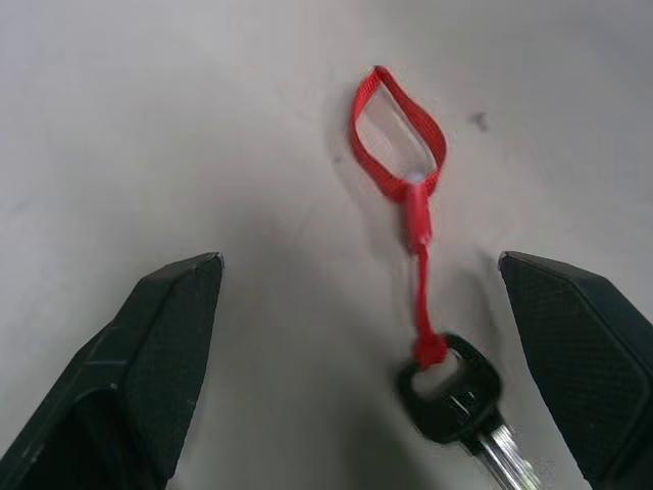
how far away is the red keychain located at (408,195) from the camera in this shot It's about 113 millimetres away.
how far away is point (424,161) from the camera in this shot It's about 121 millimetres away.
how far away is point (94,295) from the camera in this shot It's about 99 millimetres away.
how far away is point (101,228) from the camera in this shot It's about 107 millimetres away.
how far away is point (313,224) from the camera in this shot It's about 111 millimetres away.
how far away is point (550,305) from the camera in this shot It's about 78 millimetres away.
